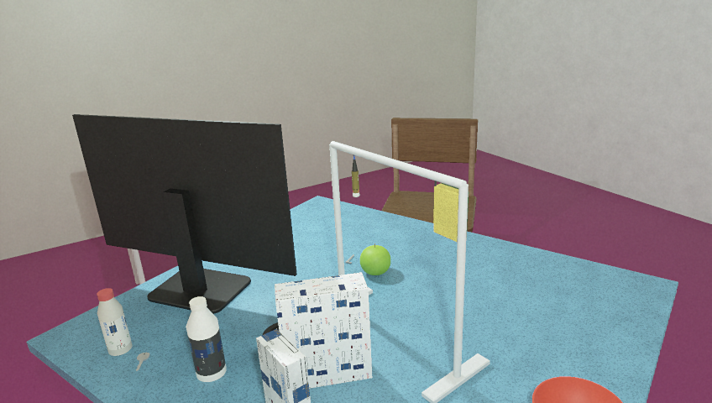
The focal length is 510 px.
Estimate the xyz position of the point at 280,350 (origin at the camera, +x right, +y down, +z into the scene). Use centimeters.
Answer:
(-12.1, 24.0, 81.5)

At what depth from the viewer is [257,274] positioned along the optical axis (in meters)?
1.36

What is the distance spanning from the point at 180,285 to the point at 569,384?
0.94 meters

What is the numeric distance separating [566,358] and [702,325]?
168.9 cm

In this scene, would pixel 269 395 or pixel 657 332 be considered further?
pixel 657 332

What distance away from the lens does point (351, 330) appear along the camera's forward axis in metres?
0.93

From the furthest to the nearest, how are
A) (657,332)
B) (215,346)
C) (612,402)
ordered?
(657,332) > (215,346) > (612,402)

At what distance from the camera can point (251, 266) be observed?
120.3 cm

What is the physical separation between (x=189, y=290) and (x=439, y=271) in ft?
2.11

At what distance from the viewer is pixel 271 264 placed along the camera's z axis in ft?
3.86

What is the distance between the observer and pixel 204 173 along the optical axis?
3.768 ft

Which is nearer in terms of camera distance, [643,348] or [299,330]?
[299,330]

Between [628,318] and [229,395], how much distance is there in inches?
33.67

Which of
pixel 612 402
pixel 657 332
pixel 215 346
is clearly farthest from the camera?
pixel 657 332

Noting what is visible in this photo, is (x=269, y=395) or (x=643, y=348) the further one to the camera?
(x=643, y=348)

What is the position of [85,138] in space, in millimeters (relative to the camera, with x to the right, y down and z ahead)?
(-665, -156, 1245)

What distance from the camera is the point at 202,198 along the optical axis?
1.18 m

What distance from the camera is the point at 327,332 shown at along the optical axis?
3.009ft

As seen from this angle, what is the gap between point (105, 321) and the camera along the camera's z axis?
3.419 ft

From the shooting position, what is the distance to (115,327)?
105.2 centimetres

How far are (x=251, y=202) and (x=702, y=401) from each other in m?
1.81

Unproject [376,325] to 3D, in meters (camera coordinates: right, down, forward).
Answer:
(0.046, 0.276, 1.130)

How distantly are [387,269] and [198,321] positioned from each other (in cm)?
52.5
